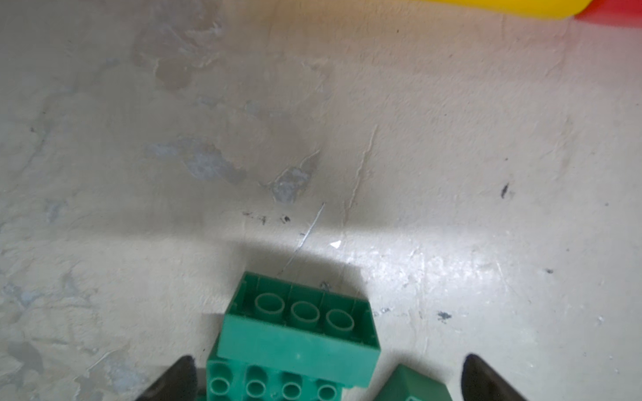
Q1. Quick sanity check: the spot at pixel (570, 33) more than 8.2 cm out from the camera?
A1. Yes

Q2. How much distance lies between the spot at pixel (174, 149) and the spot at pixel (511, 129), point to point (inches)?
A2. Around 5.8 in

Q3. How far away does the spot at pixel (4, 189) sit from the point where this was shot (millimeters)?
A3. Around 136 mm

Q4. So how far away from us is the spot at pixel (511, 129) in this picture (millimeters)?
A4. Around 127 mm

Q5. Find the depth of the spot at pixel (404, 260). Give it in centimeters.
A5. Around 14.4 cm

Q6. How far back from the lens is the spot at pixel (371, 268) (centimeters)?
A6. Around 14.5 cm

